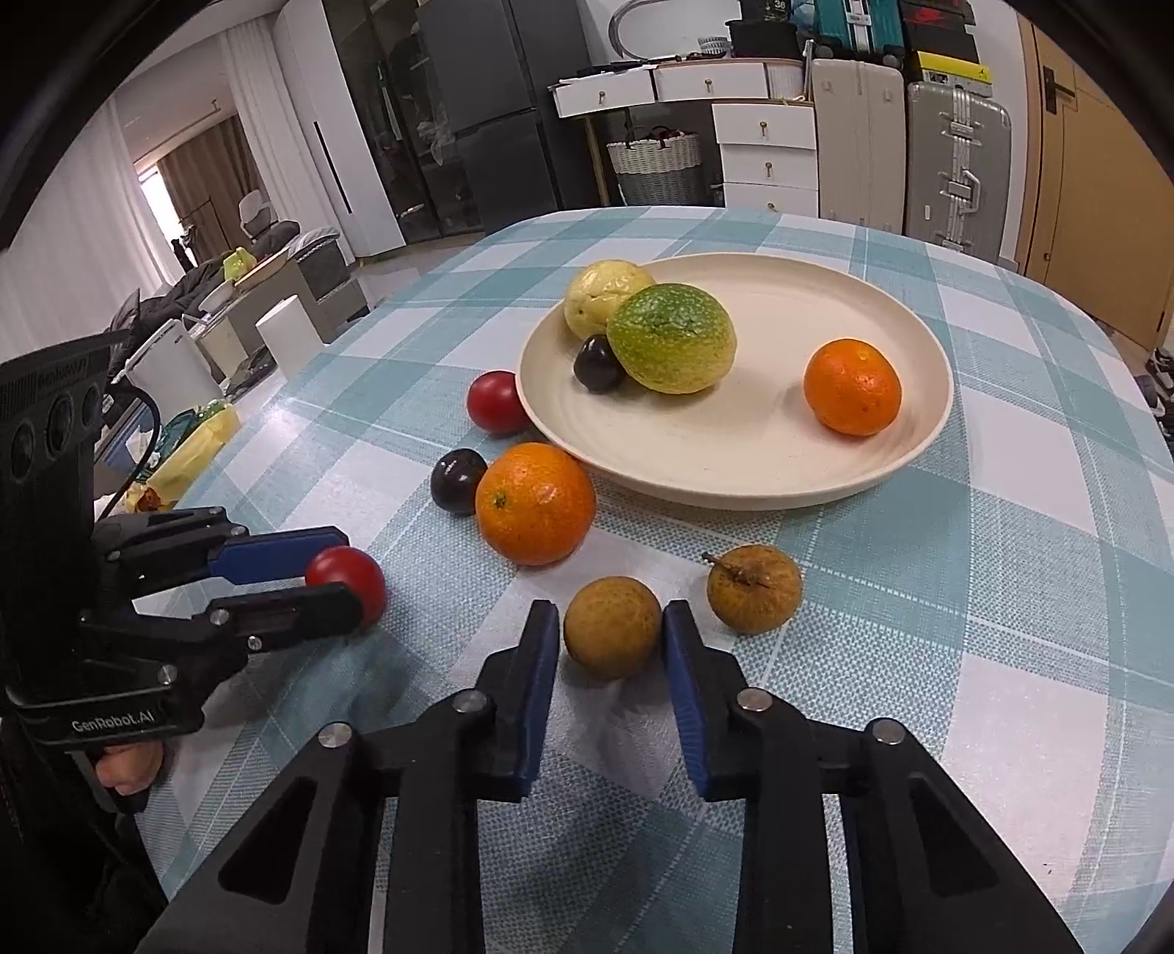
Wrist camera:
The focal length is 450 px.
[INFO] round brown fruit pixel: column 613, row 635
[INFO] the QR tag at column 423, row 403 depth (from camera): Not visible
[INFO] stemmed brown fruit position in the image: column 753, row 588
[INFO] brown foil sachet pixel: Not in view
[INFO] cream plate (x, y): column 734, row 492
